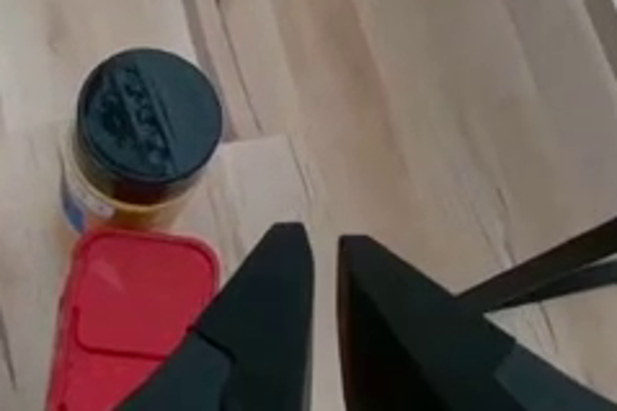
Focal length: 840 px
measured depth of the dark-lidded orange jar at pixel x=148, y=130: 0.252 m
the dark-lidded orange jar at pixel x=148, y=130 physical width: 0.046 m
